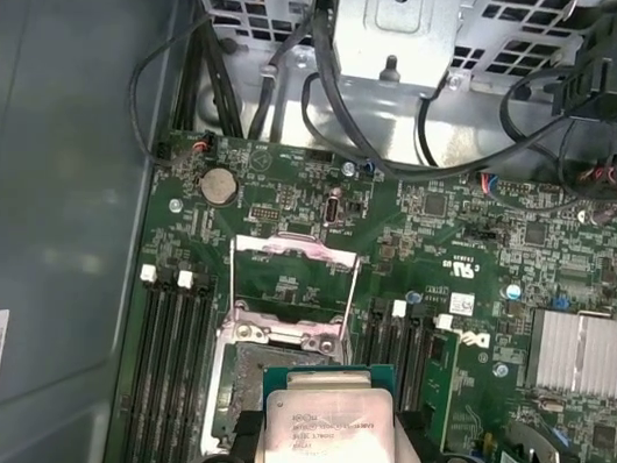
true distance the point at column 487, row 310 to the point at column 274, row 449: 0.157 m
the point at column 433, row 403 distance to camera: 0.231 m
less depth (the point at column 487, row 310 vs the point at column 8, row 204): the point at column 8, row 204
